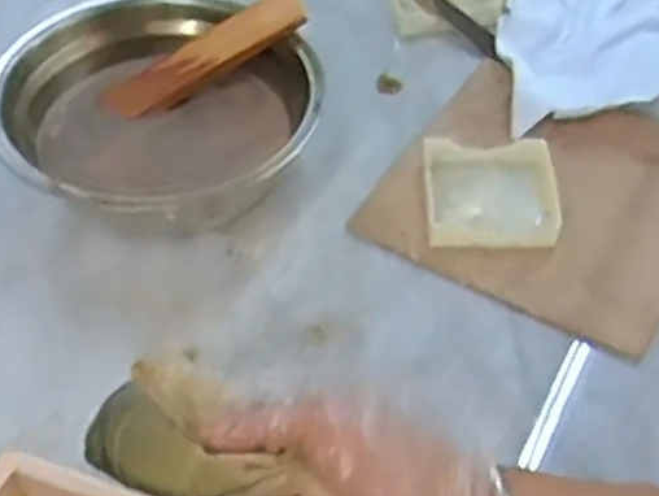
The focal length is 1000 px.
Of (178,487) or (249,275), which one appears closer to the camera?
(178,487)

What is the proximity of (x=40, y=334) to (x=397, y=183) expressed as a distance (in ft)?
0.690

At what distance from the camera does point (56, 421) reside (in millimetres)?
494

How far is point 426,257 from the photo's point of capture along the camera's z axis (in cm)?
55.8

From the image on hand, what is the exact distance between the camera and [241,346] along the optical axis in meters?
0.526

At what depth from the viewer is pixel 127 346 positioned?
0.521 m

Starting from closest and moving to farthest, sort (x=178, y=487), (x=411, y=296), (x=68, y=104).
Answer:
(x=178, y=487) < (x=411, y=296) < (x=68, y=104)

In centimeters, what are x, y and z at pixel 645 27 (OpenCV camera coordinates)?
(21.6, -15.0, 66.7)

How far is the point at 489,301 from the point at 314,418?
189 mm

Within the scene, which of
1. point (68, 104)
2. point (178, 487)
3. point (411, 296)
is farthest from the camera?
point (68, 104)

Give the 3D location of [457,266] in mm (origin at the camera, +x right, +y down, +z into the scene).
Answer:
(72, 11, 551)

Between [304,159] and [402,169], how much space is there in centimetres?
7.4

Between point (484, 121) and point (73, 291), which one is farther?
point (484, 121)

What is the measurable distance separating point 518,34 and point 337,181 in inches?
6.42

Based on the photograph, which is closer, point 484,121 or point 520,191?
point 520,191

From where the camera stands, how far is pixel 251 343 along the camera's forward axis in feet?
1.726

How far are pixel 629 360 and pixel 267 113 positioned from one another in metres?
0.259

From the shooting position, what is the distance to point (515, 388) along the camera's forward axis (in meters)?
0.510

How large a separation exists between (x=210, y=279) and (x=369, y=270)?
0.087 m

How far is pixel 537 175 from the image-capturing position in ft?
1.921

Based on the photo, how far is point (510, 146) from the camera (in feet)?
1.951

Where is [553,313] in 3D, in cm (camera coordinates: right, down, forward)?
(12.2, 3.6, 53.1)

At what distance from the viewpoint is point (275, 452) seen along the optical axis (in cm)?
38.3
